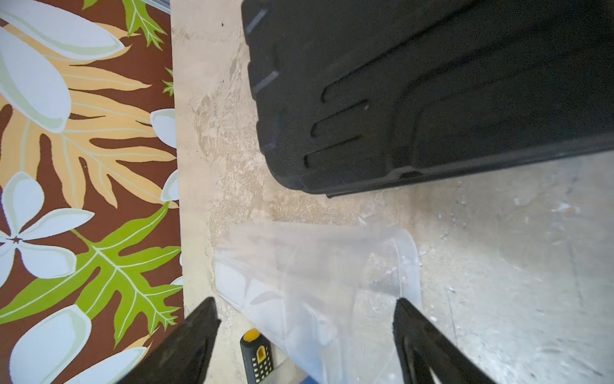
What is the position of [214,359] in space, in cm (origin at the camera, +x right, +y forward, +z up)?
(-14.2, 33.8, -25.0)

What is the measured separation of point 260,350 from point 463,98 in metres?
0.263

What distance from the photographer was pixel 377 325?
0.159m

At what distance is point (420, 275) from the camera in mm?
140

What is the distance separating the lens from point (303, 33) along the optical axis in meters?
0.099

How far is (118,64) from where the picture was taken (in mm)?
346

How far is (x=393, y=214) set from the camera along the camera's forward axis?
14.8cm

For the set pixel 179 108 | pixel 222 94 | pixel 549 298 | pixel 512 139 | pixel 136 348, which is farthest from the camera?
pixel 136 348

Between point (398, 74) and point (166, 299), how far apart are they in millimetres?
530

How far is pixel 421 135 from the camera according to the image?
75 millimetres

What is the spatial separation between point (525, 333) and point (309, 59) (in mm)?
168

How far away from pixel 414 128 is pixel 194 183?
0.330m

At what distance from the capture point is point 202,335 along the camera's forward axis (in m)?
0.081

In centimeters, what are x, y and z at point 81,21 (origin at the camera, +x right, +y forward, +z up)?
(-32.5, 31.2, 22.9)

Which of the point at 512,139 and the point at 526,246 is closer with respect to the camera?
the point at 512,139

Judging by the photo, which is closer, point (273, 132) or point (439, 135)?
point (439, 135)

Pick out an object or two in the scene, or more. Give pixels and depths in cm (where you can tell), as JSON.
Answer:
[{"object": "clear tumbler", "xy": [316, 282]}, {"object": "black case", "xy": [431, 93], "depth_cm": 7.0}]

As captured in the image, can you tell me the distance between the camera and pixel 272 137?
4.67 inches
